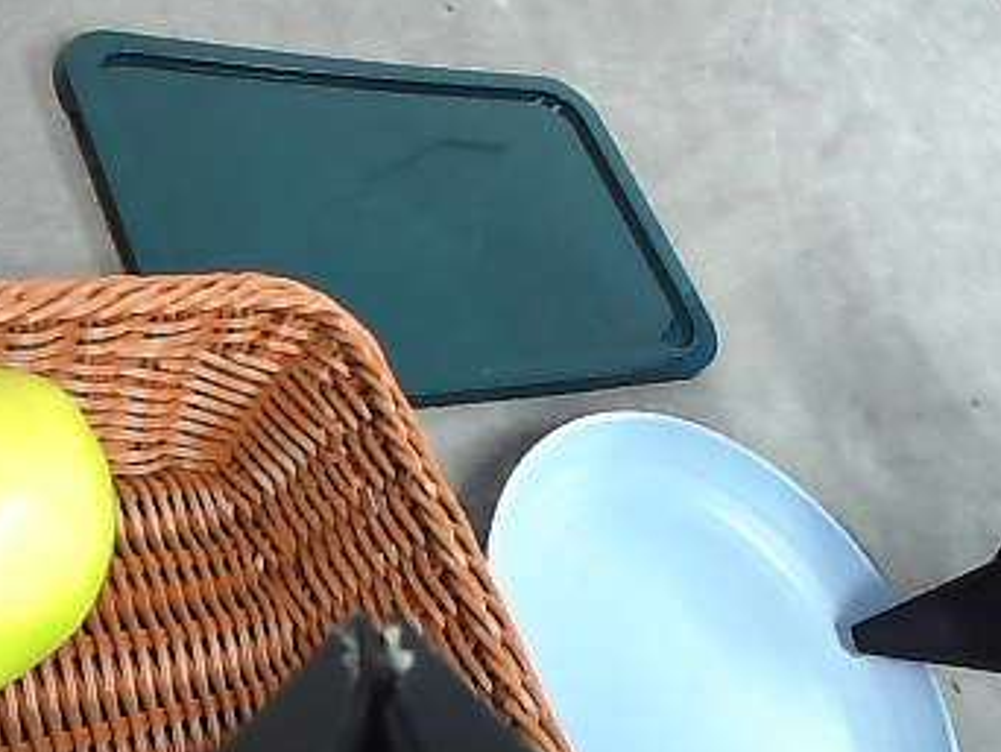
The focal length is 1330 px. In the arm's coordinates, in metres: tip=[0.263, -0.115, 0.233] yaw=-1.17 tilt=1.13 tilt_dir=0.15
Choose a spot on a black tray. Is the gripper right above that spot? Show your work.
Black tray: pixel (384, 215)
Going straight down, the gripper lands: below the image
Error right in the image ~ 0.111 m
Error up in the image ~ 0.329 m
Image right, in the arm's axes = (cos(yaw), sin(yaw)) = (cos(-1.17), sin(-1.17)) = (0.390, -0.921)
Image up, in the arm's axes = (-sin(yaw), cos(yaw)) = (0.921, 0.390)
Move = error right * image right + error up * image up = 0.111 * (0.390, -0.921) + 0.329 * (0.921, 0.390) = (0.346, 0.026) m
Target = tip + move = (0.263, -0.115) + (0.346, 0.026) = (0.609, -0.089) m
Length of the move = sqrt(0.346**2 + 0.026**2) = 0.347 m
Lined up (within 0.02 m)? 0.347 >= 0.02, so no
